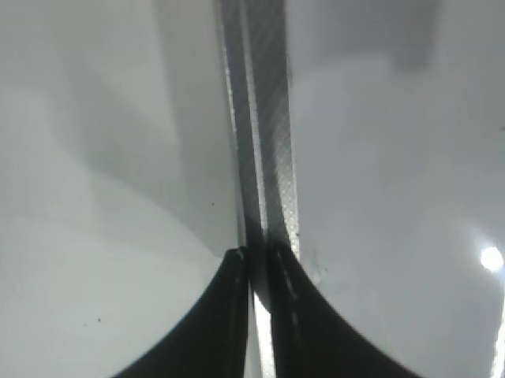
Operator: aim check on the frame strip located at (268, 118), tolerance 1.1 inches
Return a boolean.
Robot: false
